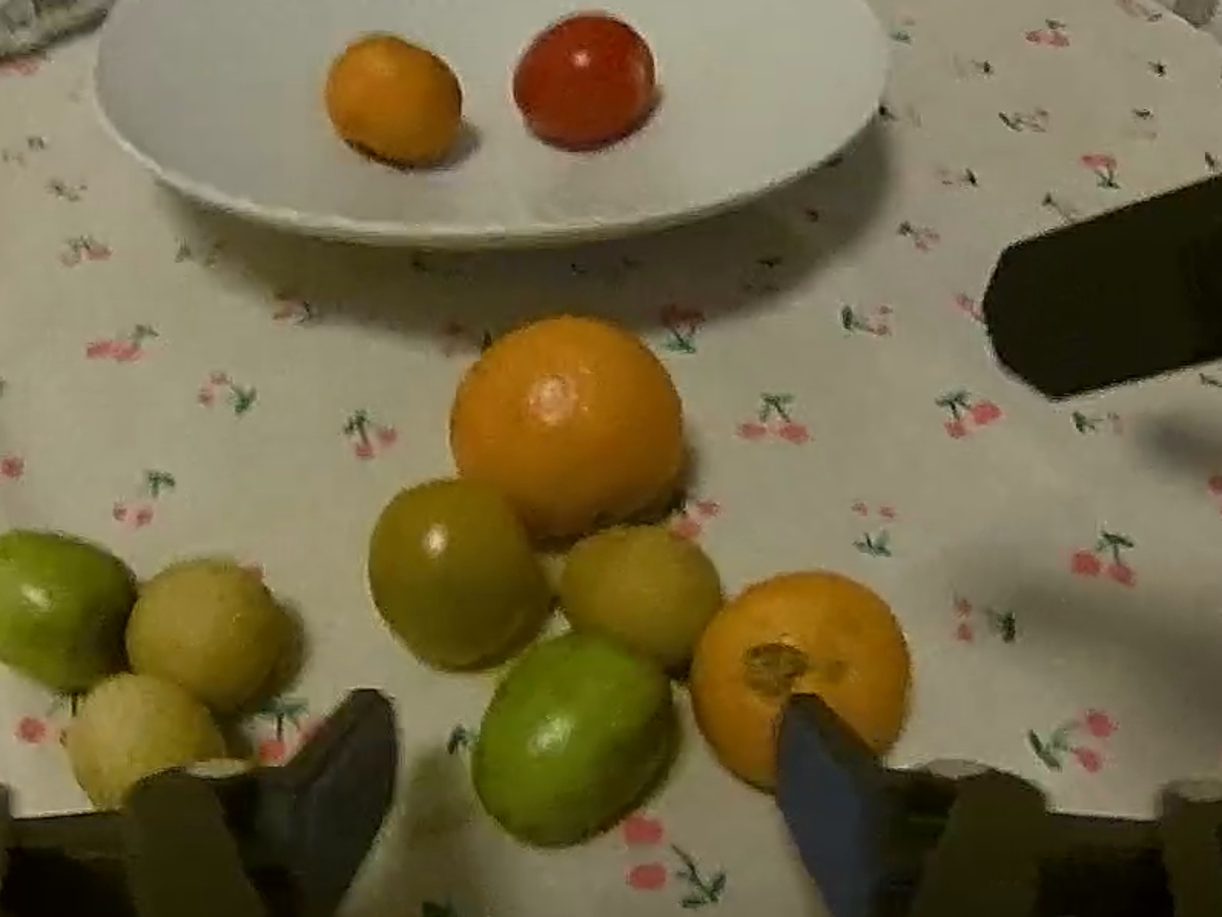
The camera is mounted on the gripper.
**I'm curious how wide the red tomato near column 582, row 91 is. Give it in millimeters. Format: JSON**
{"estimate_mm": 38}

